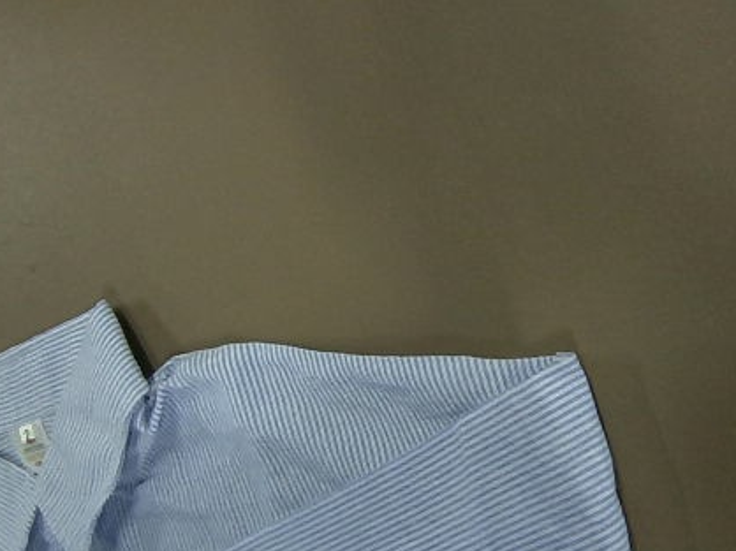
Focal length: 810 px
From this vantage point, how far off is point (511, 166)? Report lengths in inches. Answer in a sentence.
The depth is 10.4in.

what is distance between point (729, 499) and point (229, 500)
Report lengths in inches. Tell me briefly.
roughly 7.7in

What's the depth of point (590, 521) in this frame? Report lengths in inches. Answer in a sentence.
Its depth is about 9.9in.

